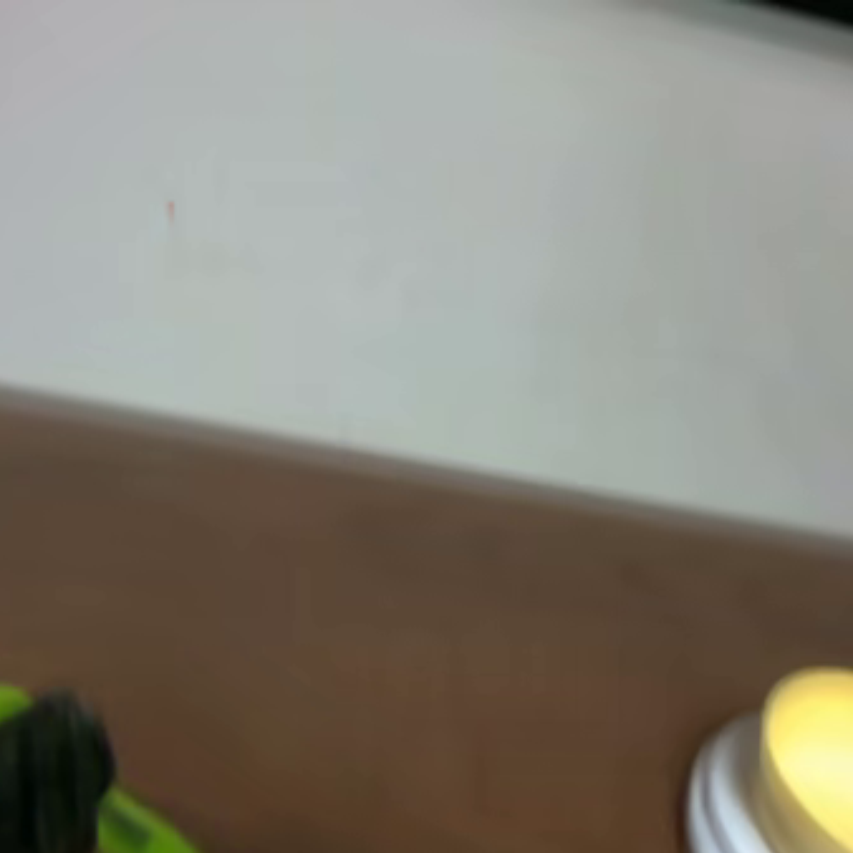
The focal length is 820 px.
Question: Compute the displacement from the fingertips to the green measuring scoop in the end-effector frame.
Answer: Looks like 0.145 m left, 0.218 m down and 0.156 m forward.

